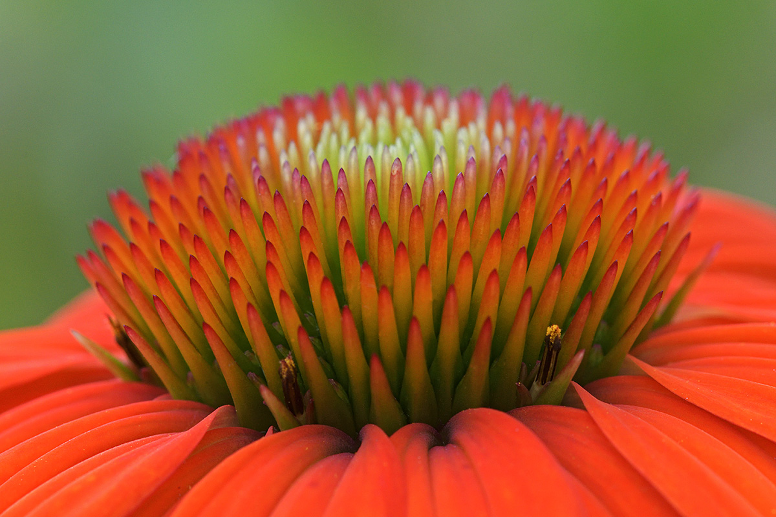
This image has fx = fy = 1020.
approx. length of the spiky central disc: 1.3 inches
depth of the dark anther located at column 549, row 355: 2.1 inches
